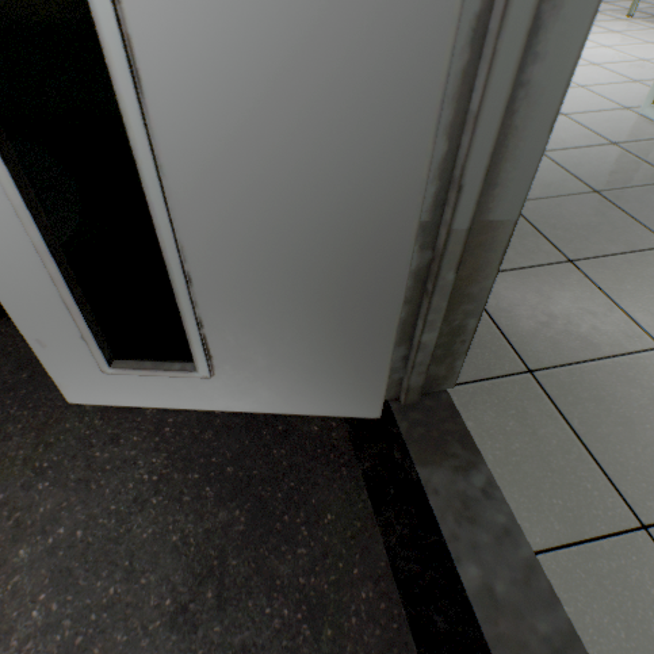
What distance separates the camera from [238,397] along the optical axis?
1.28 m

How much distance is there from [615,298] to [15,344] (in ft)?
7.44

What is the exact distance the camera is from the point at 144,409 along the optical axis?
1338 mm

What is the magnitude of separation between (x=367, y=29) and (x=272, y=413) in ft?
3.41

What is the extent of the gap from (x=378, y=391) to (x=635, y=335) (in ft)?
3.42

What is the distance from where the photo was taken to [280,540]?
3.59 feet

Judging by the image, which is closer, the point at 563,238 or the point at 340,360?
the point at 340,360

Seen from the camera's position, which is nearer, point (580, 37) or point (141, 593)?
point (580, 37)

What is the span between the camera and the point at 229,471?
1212mm

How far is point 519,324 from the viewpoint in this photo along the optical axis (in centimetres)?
165

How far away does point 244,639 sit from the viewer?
957mm

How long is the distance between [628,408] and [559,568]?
1.93ft

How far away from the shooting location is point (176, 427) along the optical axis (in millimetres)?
1301

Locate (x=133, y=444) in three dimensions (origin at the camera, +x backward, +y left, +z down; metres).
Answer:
(-1.25, 0.57, 0.35)

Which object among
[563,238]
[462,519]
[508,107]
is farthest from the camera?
[563,238]

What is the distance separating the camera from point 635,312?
171cm

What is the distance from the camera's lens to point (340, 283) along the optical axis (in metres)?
0.96

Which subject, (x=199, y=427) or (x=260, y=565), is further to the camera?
(x=199, y=427)

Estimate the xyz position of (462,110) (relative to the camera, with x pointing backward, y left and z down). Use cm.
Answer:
(-77, -24, -38)

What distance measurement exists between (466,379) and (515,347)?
249mm

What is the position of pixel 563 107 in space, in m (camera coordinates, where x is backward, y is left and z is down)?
(-3.20, -1.71, -1.60)

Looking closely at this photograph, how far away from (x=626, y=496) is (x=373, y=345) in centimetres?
79

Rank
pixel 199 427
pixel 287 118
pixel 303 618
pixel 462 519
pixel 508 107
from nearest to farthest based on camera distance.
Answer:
1. pixel 287 118
2. pixel 508 107
3. pixel 303 618
4. pixel 462 519
5. pixel 199 427
